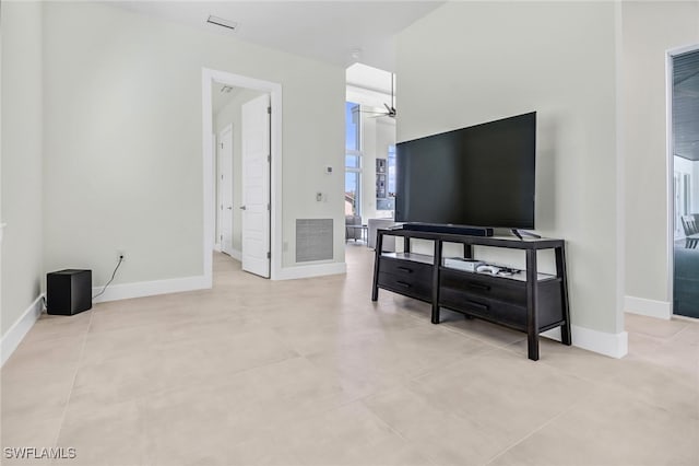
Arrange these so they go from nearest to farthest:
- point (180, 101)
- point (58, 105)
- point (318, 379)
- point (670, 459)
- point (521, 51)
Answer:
point (670, 459) → point (318, 379) → point (521, 51) → point (58, 105) → point (180, 101)

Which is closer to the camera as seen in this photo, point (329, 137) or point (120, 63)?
point (120, 63)

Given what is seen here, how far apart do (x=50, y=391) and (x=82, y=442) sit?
57cm

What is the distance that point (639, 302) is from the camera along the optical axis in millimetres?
3168

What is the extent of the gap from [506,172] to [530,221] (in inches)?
15.2

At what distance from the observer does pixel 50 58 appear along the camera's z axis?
321 centimetres

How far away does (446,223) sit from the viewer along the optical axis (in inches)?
116

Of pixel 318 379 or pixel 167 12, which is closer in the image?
pixel 318 379

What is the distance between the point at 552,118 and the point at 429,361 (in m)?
1.84

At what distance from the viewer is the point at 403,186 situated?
3.43 meters

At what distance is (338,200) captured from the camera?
16.6 feet

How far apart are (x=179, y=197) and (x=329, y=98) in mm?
2376

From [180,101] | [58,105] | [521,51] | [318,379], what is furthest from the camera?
[180,101]

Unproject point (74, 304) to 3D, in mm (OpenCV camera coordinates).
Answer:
(-2264, 590, 2967)

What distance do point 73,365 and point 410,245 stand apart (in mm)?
2826

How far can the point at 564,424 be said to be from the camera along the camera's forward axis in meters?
1.45

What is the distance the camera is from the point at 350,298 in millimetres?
3592

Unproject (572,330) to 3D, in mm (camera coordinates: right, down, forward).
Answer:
(1466, 642, 2363)

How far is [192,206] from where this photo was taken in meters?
3.96

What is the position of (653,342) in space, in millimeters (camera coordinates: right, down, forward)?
(2038, 736, 2412)

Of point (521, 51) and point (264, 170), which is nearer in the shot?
point (521, 51)

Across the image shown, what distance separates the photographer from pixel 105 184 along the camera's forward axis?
349 centimetres

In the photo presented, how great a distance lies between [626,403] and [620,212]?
3.78 feet
